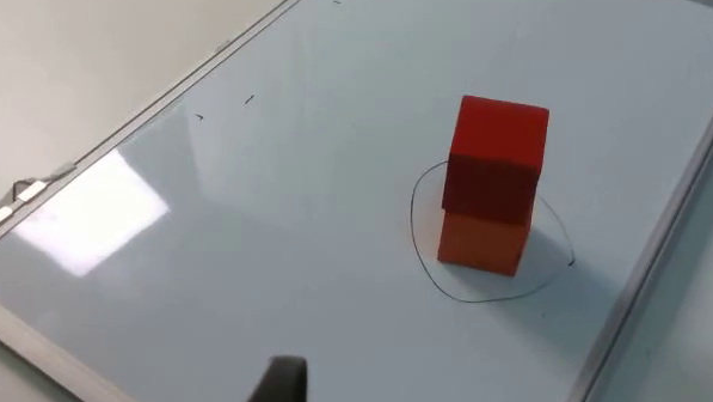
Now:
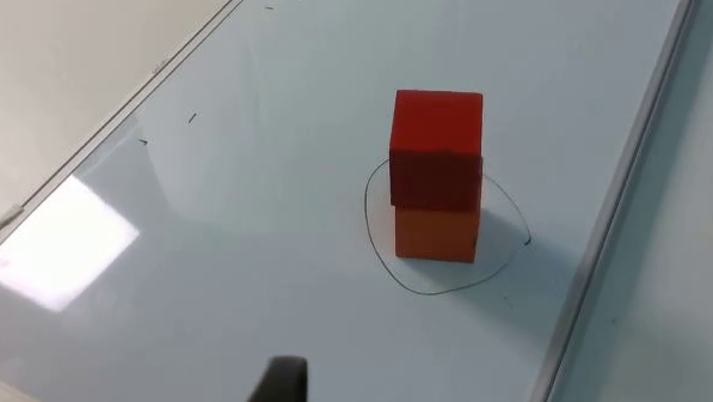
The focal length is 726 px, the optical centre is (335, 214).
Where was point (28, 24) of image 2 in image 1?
out of view
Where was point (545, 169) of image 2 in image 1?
[596, 194]
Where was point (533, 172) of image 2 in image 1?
[583, 196]
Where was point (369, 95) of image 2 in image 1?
[426, 99]
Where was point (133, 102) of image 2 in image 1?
[192, 77]
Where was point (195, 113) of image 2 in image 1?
[252, 95]
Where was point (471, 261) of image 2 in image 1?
[512, 274]
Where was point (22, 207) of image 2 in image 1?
[75, 164]
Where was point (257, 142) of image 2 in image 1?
[310, 132]
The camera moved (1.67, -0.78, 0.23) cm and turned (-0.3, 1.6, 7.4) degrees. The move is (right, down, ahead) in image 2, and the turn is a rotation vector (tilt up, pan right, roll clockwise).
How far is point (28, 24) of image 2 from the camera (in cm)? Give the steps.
Match in image 1: out of view, so can't triangulate
Depth ≈ 71.0 cm
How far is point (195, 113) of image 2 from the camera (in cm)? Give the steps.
Match in image 1: (252, 95)
Lens distortion: small
Corrected for the turn = (252, 95) rotated by (0.3, -1.6, -7.4) degrees = (216, 104)
Disparity in x = 216 - 195 = 21 px
Pixels from centre = 216 - 335 = -119 px
Depth = (focal length * move right - pixels from centre * move ahead) / disparity = (726 * 1.67 - (-119) * 0.23) / 21 = (1212.42 - (-27.37)) / 21 = 1239.79 / 21 = 59.0 cm
